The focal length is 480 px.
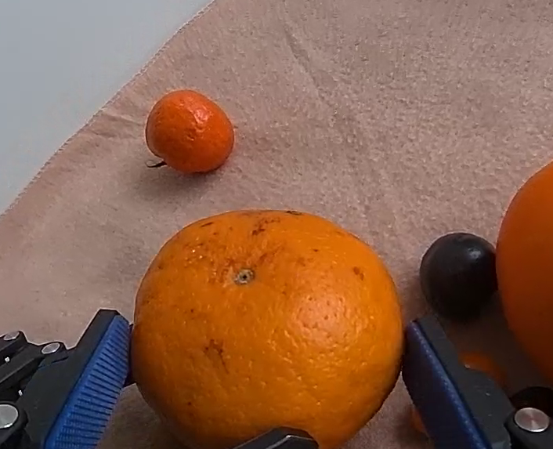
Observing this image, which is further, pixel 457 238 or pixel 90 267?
pixel 90 267

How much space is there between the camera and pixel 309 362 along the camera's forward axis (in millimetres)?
98

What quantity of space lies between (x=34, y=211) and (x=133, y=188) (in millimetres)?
69

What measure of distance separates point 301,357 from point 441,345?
0.03 meters

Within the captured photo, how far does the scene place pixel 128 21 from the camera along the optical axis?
25.4 centimetres

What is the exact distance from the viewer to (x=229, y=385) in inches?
3.85

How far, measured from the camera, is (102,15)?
241 mm

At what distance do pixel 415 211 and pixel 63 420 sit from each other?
137mm

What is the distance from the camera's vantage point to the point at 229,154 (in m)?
0.22

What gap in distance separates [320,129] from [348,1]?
9.4 cm

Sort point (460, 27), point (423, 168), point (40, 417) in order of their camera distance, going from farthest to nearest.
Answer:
point (460, 27), point (423, 168), point (40, 417)

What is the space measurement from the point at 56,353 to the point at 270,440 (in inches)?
3.44

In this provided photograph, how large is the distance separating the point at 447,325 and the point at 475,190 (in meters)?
0.05

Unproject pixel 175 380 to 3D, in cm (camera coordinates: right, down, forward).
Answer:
(-2.2, 3.5, 10.2)

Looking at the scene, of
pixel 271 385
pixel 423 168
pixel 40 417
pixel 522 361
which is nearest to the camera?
pixel 40 417

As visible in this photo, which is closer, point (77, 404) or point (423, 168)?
point (77, 404)

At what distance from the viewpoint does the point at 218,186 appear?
21.7 cm

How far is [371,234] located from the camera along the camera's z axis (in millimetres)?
174

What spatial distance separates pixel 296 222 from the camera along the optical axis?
12.1cm

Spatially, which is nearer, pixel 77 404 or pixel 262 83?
pixel 77 404

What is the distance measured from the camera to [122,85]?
0.27m

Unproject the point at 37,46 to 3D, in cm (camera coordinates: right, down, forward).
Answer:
(-12.8, -9.4, 22.2)

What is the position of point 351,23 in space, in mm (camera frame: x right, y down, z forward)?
(40, -106, 238)
